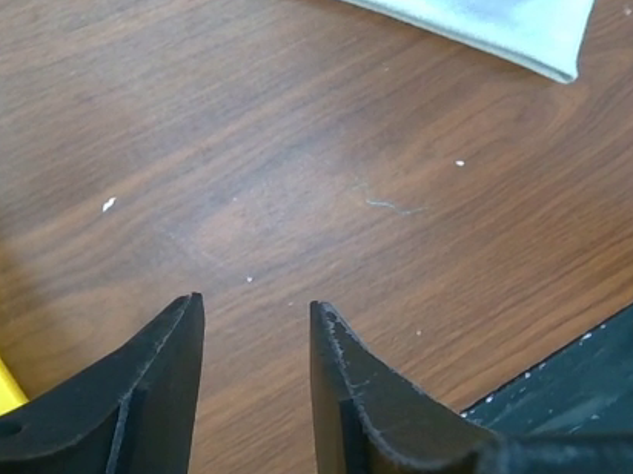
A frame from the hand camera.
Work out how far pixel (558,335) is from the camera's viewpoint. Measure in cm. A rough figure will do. 44 cm
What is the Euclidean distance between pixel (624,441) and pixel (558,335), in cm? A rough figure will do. 44 cm
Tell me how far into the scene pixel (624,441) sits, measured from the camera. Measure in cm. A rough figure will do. 4 cm
